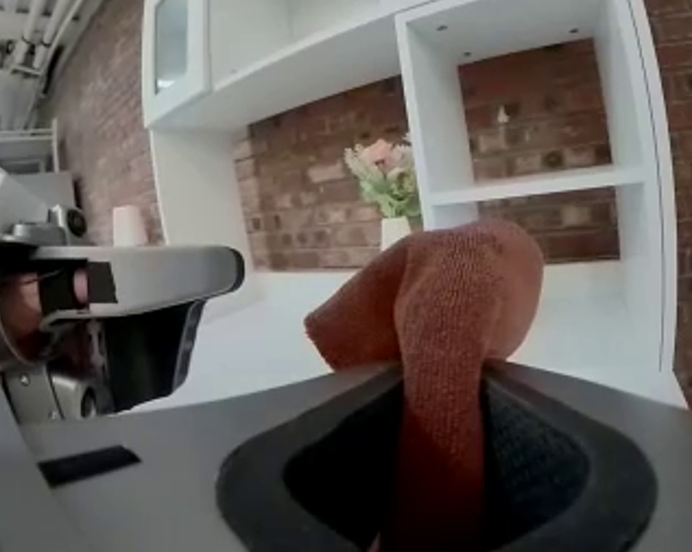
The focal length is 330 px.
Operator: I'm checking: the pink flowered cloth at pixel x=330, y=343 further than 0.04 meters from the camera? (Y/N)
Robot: Not in frame
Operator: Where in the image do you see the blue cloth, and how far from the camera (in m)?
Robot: No blue cloth in this image
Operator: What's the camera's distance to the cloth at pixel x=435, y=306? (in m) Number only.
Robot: 0.10
